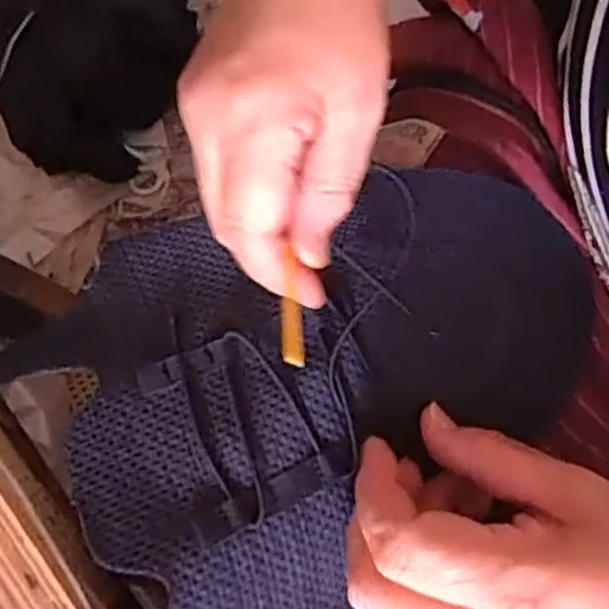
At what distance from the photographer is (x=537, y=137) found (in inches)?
13.56

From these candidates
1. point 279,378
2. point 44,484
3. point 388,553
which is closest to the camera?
point 388,553

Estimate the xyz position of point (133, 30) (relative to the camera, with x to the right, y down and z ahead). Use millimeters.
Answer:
(-176, -282, 750)

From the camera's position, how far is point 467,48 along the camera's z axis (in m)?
0.380

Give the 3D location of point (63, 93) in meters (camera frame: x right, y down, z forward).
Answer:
(-0.245, -0.215, 0.743)

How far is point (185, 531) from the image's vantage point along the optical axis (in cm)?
28.2

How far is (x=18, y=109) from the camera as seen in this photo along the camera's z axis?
72.9 cm

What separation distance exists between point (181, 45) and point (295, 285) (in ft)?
1.856

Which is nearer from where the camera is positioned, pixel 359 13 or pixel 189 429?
pixel 359 13

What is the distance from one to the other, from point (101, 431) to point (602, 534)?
0.184 metres

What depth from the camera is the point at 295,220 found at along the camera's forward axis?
0.268 metres

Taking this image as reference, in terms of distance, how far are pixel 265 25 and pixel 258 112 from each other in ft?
0.106

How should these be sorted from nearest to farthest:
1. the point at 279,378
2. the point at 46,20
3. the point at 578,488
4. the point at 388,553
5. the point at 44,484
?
the point at 388,553 → the point at 578,488 → the point at 279,378 → the point at 44,484 → the point at 46,20

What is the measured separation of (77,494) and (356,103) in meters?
0.180

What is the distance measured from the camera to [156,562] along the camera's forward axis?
27.8cm

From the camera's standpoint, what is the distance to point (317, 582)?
299 millimetres

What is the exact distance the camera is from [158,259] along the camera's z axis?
0.337 metres

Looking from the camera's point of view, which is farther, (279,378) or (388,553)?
(279,378)

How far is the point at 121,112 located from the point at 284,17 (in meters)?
0.559

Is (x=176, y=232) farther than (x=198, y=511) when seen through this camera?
Yes

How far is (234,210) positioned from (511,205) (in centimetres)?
13.1

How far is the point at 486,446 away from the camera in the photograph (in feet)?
0.945

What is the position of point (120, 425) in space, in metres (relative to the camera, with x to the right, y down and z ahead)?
(-0.073, 0.047, 0.300)
